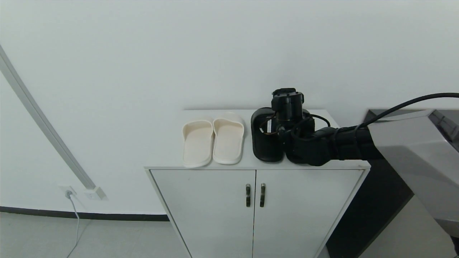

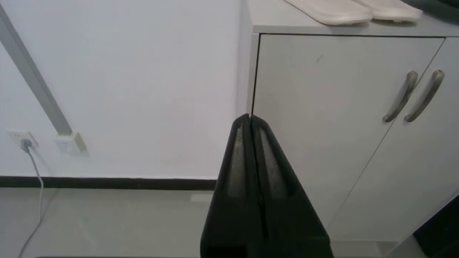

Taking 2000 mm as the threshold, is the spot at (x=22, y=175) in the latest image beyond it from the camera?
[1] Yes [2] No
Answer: 2
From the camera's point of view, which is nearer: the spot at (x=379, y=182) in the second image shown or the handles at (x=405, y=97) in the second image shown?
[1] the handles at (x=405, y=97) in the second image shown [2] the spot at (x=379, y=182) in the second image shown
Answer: 1
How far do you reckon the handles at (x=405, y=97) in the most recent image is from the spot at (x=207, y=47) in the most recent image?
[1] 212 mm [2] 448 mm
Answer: 2
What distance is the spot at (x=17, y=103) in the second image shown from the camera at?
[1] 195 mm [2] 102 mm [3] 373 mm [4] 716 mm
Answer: 4
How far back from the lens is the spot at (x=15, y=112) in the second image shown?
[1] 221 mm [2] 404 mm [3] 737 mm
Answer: 3
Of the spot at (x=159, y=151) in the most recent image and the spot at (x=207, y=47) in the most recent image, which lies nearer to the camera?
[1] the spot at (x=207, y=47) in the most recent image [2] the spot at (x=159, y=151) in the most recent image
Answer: 1
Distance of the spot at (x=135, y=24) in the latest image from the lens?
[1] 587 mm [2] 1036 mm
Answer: 1
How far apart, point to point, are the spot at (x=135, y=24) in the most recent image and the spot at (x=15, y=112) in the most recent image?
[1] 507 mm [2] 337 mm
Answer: 1
